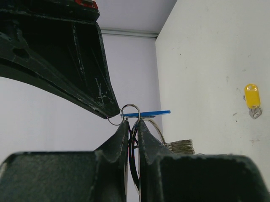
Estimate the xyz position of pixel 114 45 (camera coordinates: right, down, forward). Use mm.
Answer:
(-113, -309, 900)

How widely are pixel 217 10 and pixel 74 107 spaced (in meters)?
0.67

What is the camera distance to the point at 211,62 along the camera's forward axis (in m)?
0.45

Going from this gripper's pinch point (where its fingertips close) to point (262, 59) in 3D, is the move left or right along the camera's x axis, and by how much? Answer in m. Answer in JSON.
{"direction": "right", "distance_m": 0.239}

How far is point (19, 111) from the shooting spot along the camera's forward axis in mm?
742

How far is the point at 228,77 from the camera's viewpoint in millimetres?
392

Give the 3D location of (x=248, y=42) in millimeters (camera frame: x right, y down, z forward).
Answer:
(233, -124, 336)

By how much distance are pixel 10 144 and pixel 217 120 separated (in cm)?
81.2

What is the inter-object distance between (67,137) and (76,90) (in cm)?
70.3

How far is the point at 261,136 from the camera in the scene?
12.22 inches

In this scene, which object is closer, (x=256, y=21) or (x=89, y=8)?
(x=89, y=8)

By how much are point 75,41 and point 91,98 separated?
0.05 m

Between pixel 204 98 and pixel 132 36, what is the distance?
61.9 centimetres

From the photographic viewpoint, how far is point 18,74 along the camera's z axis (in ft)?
0.39

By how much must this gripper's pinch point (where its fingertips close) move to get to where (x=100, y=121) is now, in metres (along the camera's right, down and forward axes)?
(-0.164, 0.072, 0.646)

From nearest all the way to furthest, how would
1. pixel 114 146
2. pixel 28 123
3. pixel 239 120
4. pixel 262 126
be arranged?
pixel 114 146
pixel 262 126
pixel 239 120
pixel 28 123

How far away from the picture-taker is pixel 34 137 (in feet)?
2.39

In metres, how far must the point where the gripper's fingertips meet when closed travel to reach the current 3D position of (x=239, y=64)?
0.33

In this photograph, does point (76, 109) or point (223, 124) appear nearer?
point (223, 124)

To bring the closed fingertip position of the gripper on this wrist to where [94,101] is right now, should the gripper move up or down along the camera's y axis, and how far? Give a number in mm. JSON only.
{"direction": "up", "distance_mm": 19}

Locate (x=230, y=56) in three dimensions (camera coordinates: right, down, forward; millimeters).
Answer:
(223, -109, 384)

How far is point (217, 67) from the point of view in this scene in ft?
1.41

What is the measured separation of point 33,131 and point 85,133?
0.736 ft

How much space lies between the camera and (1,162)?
0.109 feet

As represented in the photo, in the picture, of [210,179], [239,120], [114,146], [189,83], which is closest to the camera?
[210,179]

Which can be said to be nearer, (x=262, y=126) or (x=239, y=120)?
(x=262, y=126)

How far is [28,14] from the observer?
0.10 metres
